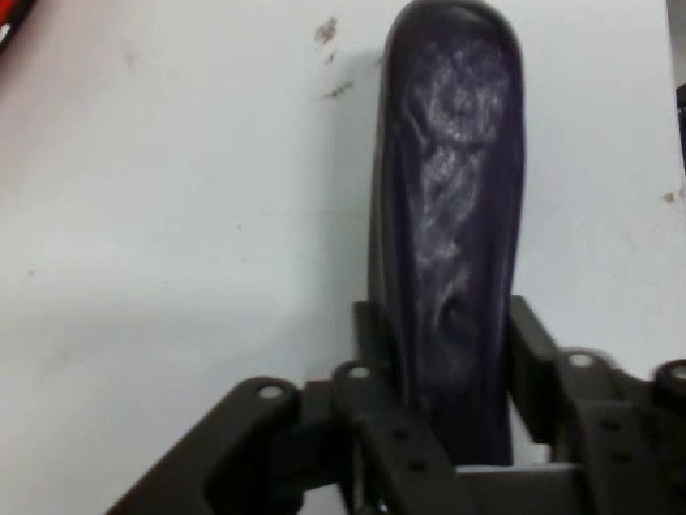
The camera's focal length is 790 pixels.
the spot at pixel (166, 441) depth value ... 218 millimetres
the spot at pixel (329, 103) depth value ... 242 millimetres
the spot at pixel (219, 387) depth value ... 222 millimetres
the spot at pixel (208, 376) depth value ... 223 millimetres
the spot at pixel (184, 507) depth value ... 110 millimetres
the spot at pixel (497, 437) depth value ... 173 millimetres
